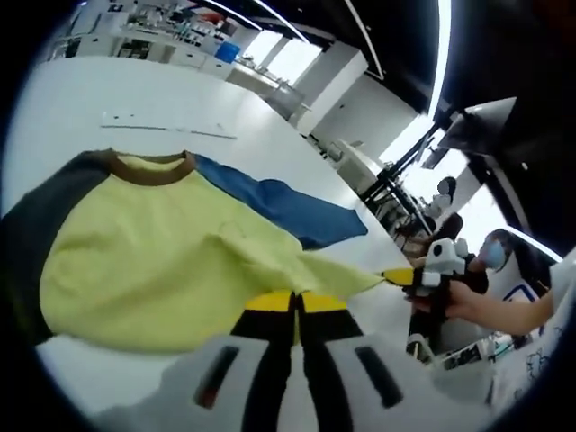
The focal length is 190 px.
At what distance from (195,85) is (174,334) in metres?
0.691

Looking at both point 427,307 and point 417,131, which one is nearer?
point 427,307

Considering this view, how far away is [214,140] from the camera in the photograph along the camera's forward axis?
326 mm

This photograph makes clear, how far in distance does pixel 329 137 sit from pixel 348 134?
0.523m

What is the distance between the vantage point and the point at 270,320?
0.265ft

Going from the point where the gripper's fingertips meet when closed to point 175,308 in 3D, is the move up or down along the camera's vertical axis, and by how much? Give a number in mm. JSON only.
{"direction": "down", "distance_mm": 25}

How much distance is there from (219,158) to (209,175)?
2.58 inches

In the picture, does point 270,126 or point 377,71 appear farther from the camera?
point 377,71

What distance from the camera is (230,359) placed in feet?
0.163

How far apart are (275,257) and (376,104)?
5.135m

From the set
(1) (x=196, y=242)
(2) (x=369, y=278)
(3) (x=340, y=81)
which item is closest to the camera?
(1) (x=196, y=242)

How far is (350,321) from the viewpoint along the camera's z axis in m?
0.075

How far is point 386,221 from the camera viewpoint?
200.1 centimetres

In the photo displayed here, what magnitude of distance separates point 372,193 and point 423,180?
371.0cm

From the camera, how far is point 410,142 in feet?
12.386

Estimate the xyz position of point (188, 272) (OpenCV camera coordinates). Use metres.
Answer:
(-0.095, 0.055, 0.143)

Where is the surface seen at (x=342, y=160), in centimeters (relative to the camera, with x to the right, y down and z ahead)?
(63.3, -66.6, 242.2)

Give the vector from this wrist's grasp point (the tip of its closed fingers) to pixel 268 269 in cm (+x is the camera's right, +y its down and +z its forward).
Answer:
(-2.3, 0.6, 5.0)

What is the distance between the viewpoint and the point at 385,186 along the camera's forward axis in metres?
0.849

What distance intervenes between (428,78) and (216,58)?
141.00 inches

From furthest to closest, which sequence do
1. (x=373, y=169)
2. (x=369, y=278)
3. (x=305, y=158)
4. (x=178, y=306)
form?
(x=373, y=169), (x=305, y=158), (x=369, y=278), (x=178, y=306)

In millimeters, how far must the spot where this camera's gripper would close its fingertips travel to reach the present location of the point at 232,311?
66

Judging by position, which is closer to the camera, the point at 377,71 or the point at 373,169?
the point at 373,169

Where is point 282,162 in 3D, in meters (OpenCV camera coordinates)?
(-0.031, -0.116, 0.448)

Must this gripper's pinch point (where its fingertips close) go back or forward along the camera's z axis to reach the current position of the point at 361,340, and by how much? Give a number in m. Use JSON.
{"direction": "back", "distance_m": 0.066}

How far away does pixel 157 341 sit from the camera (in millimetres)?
80

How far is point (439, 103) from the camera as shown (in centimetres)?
241.1
